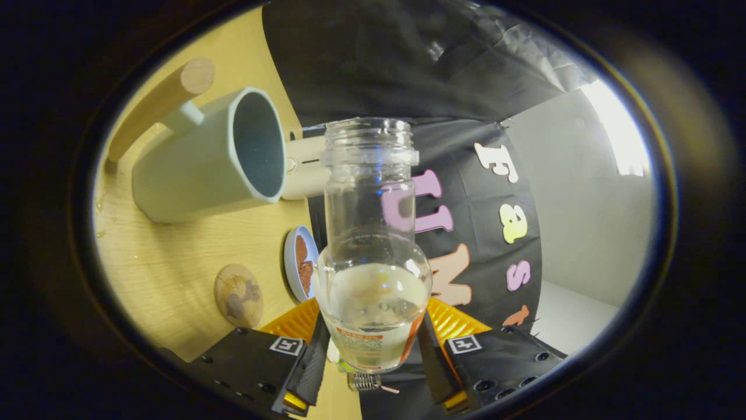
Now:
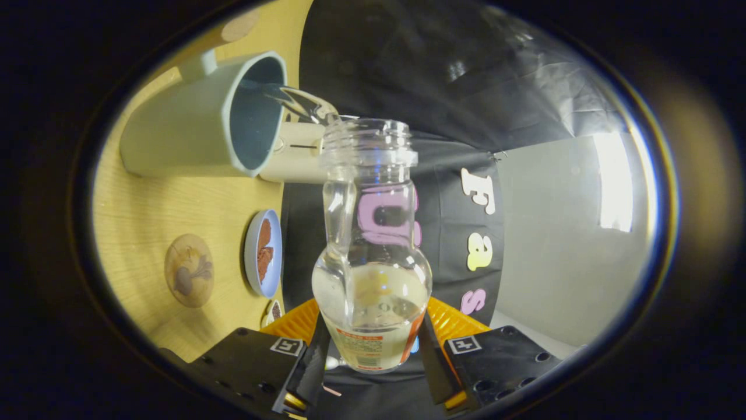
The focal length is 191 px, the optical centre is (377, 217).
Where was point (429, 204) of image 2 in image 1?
[452, 185]
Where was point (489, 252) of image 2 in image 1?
[523, 221]
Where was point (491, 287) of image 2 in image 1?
[532, 257]
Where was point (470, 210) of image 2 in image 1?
[494, 182]
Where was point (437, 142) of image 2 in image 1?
[442, 123]
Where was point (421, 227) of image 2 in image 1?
[449, 210]
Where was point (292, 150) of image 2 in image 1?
[305, 166]
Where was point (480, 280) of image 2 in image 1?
[520, 251]
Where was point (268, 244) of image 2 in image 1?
[306, 258]
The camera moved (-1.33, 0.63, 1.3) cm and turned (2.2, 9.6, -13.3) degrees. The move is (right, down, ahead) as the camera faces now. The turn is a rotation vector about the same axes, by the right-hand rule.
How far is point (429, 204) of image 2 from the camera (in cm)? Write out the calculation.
In image 1: (452, 185)
Lens distortion: small
Corrected for the turn = (452, 185) rotated by (-2.2, -9.6, 13.3) degrees = (421, 207)
Shift in x = 421 − 429 = -8 px, too small to triangulate
Depth ≈ 100.2 cm
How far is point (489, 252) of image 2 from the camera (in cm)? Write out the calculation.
In image 1: (523, 221)
Lens distortion: too large to triangulate
Depth ≈ 113.4 cm
